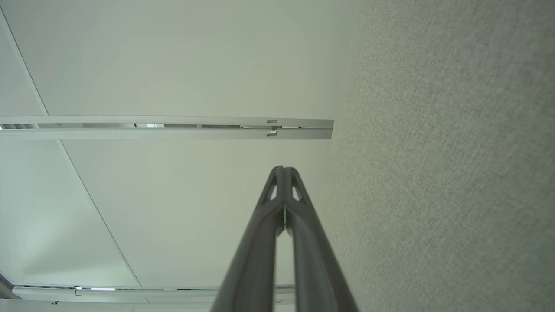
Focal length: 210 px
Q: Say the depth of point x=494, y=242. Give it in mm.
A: 121 mm
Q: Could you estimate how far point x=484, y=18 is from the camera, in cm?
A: 12.4 cm
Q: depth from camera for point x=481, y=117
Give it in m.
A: 0.129 m
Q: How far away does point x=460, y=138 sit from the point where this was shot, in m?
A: 0.144 m
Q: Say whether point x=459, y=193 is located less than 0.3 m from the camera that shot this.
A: Yes
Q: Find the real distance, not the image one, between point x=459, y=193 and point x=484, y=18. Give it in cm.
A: 11.3 cm
